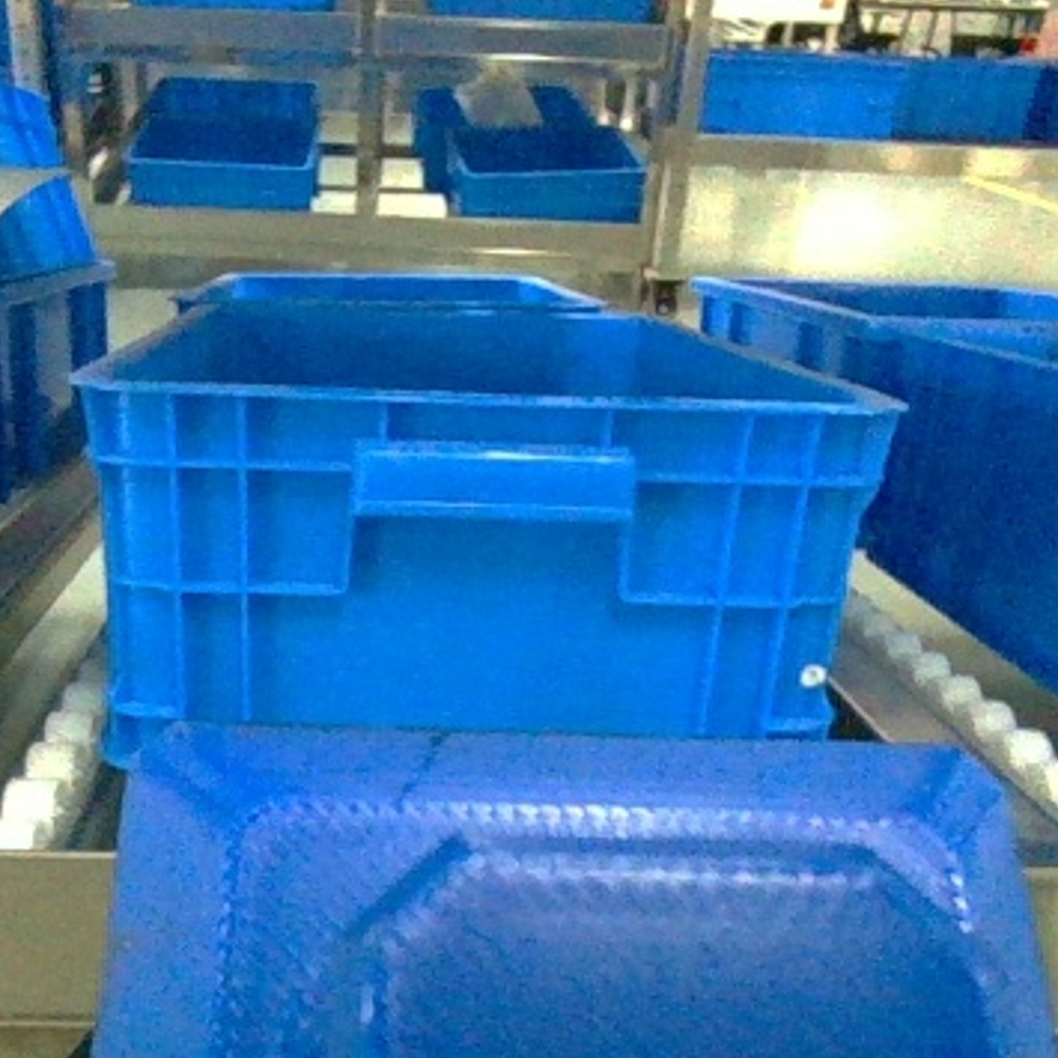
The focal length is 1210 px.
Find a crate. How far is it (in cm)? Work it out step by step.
Location: (362, 499)
Endpoints: (105, 535), (862, 505)
Apparent size = √((862 − 105)² + (535 − 505)²) = 758 px
True size ≈ 29.3 cm
Depth = focal length × true size / apparent size = 1210 × 29.3 / 758 = 46.8 cm
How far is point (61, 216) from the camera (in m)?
1.079
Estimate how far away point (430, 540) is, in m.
0.462
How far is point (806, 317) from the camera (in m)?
0.930
